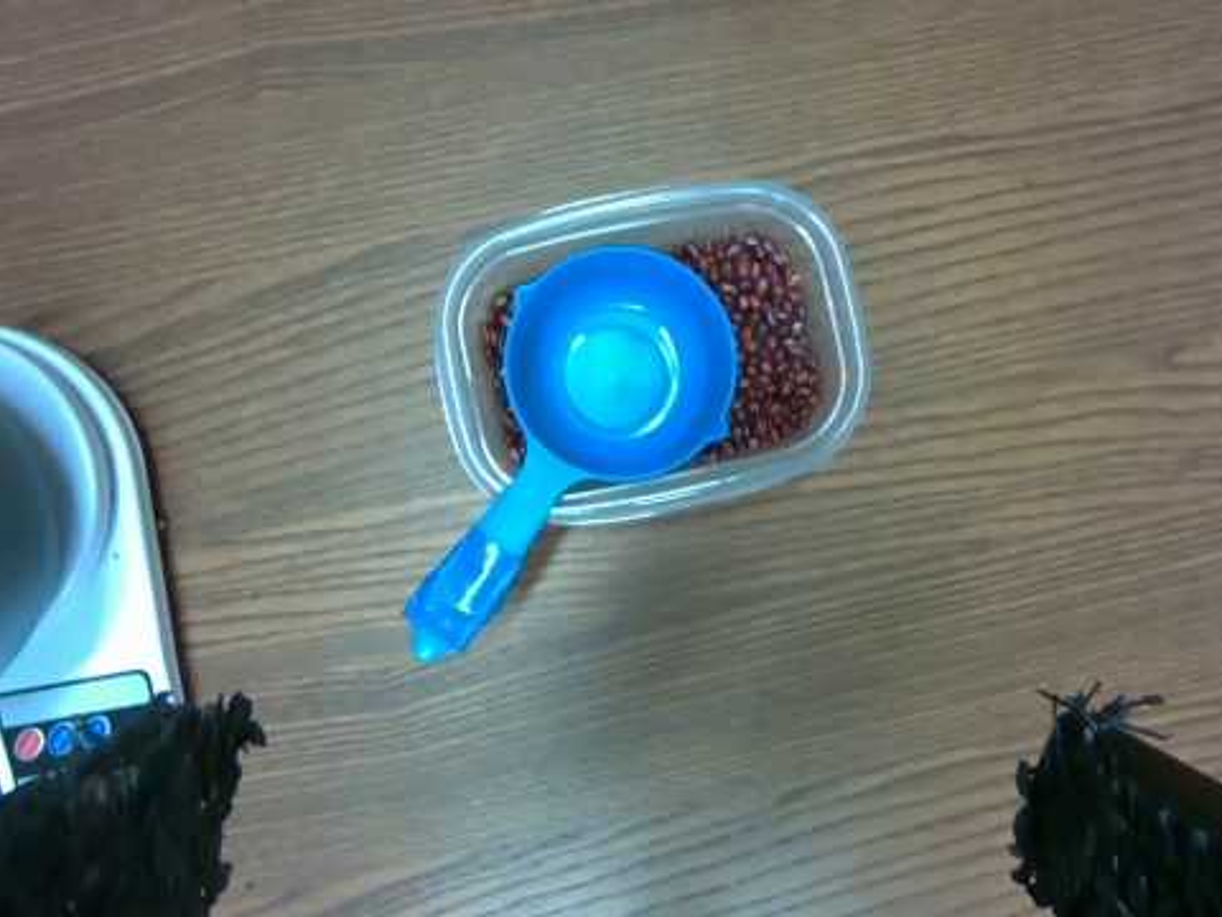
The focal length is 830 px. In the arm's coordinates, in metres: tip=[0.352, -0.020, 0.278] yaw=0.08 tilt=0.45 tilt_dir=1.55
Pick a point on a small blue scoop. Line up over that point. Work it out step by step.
Small blue scoop: at (617, 355)
Where the gripper would land: (615, 542)
Gap right in the picture ≈ -0.001 m
Gap up in the picture ≈ 0.079 m
Picture right, in the arm's axes = (cos(yaw), sin(yaw)) = (cos(0.08), sin(0.08)) = (0.997, 0.080)
Picture up, in the arm's axes = (-sin(yaw), cos(yaw)) = (-0.080, 0.997)
Move = gap right · picture right + gap up · picture up = -0.001 · (0.997, 0.080) + 0.079 · (-0.080, 0.997) = (-0.007, 0.079) m
New position = tip + move = (0.352, -0.020) + (-0.007, 0.079) = (0.345, 0.059) m
Distance to move = √((-0.007)² + 0.079²) = 0.079 m
Lined up before moving (within 0.02 m)? 0.079 ≥ 0.02, so no
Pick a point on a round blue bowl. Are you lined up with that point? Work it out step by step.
Round blue bowl: at (6, 500)
Where the gripper would land: (615, 542)
Gap right in the picture ≈ -0.214 m
Gap up in the picture ≈ 0.021 m
Picture right, in the arm's axes = (cos(yaw), sin(yaw)) = (cos(0.08), sin(0.08)) = (0.997, 0.080)
Picture up, in the arm's axes = (-sin(yaw), cos(yaw)) = (-0.080, 0.997)
Move = gap right · picture right + gap up · picture up = -0.214 · (0.997, 0.080) + 0.021 · (-0.080, 0.997) = (-0.215, 0.004) m
New position = tip + move = (0.352, -0.020) + (-0.215, 0.004) = (0.137, -0.016) m
Distance to move = √((-0.215)² + 0.004²) = 0.215 m
Lined up (within 0.02 m)? 0.215 ≥ 0.02, so no
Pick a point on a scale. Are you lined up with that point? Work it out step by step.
Scale: at (98, 663)
Where the gripper would land: (615, 542)
Gap right in the picture ≈ -0.223 m
Gap up in the picture ≈ -0.052 m
Picture right, in the arm's axes = (cos(yaw), sin(yaw)) = (cos(0.08), sin(0.08)) = (0.997, 0.080)
Picture up, in the arm's axes = (-sin(yaw), cos(yaw)) = (-0.080, 0.997)
Move = gap right · picture right + gap up · picture up = -0.223 · (0.997, 0.080) + (-0.052) · (-0.080, 0.997) = (-0.218, -0.070) m
New position = tip + move = (0.352, -0.020) + (-0.218, -0.070) = (0.134, -0.090) m
Distance to move = √((-0.218)² + (-0.070)²) = 0.229 m
Lined up (within 0.02 m)? 0.229 ≥ 0.02, so no
